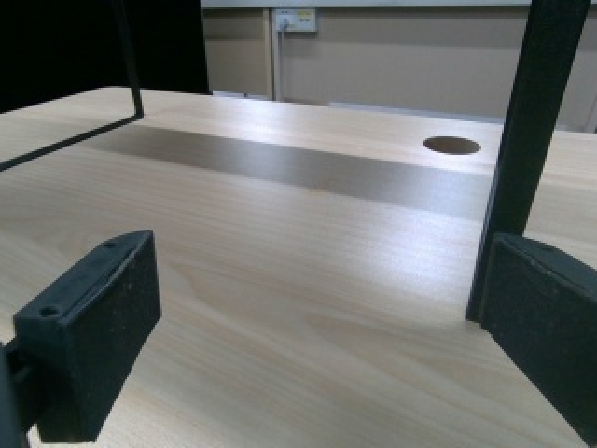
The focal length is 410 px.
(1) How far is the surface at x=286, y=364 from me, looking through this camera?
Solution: The surface at x=286, y=364 sits about 18.9 cm away.
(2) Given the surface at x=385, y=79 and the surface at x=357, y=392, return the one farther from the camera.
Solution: The more distant is the surface at x=385, y=79.
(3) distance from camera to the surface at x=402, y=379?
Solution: I'd say 18.3 cm.
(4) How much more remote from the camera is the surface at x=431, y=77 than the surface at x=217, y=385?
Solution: Around 113.6 cm, I think.
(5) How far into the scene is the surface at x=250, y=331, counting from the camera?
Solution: 20.6 cm, roughly.
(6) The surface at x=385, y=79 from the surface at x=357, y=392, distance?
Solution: Around 136.0 cm.
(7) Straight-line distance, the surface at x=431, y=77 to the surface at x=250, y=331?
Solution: Just about 130.7 cm.
